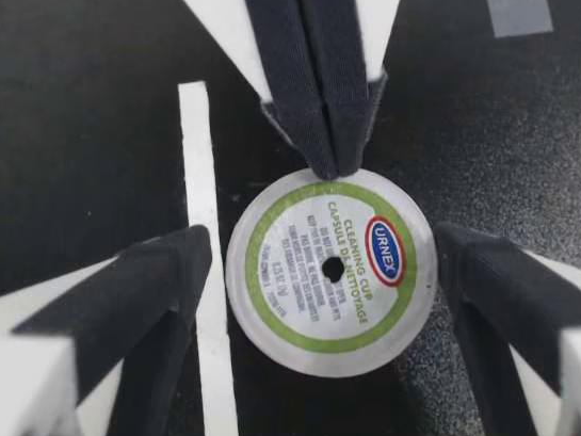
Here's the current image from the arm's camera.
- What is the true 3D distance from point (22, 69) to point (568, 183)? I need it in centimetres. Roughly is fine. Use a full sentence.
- The real-world distance between point (22, 69) and point (568, 183) is approximately 17 centimetres.
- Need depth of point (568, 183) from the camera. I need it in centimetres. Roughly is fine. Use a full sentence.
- Point (568, 183) appears at a camera distance of 20 centimetres.
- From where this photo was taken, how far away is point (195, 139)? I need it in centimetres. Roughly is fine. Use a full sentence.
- In this image, the depth of point (195, 139) is roughly 21 centimetres.
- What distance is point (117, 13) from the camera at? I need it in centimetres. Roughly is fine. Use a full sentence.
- Seen from the camera, point (117, 13) lies at a depth of 22 centimetres.
